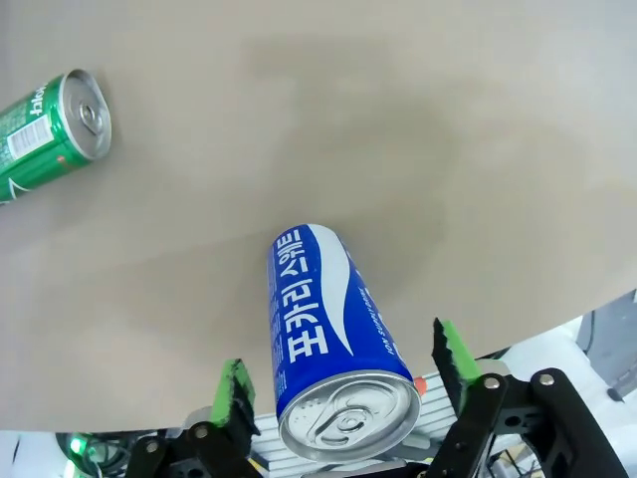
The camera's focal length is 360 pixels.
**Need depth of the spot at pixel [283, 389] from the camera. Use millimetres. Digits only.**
118

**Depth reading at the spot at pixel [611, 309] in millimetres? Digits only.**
1640

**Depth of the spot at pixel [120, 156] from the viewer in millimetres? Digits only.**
189

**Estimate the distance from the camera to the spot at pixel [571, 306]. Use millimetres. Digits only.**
302

